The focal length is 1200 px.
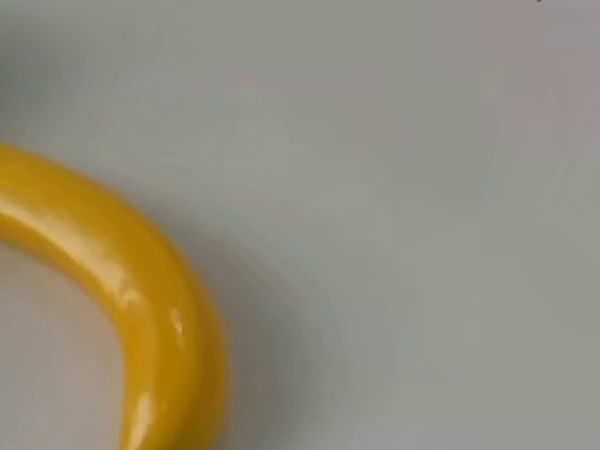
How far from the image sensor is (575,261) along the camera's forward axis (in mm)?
476

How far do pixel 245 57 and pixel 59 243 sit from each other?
151 millimetres

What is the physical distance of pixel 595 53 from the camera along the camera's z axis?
0.555 m

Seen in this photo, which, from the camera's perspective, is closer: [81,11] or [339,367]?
[339,367]

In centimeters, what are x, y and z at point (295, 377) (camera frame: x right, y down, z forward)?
(-0.2, 5.5, 43.8)

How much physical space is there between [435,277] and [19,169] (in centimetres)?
16.5

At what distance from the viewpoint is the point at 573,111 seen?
20.85 inches

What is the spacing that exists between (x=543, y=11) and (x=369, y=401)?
0.765ft

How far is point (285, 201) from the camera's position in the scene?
0.492m

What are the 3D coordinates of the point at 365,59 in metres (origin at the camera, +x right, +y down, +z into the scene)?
(0.030, -0.076, 0.549)

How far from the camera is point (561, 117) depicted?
528 millimetres

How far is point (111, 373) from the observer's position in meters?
0.436

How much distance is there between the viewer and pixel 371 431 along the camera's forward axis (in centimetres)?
42.5

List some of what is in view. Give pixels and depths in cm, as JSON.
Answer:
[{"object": "table", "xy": [425, 49], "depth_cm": 55.5}]

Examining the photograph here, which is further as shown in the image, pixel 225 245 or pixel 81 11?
pixel 81 11

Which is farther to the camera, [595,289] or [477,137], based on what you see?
[477,137]

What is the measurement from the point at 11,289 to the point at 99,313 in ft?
0.121

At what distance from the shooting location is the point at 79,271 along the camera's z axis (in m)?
0.436
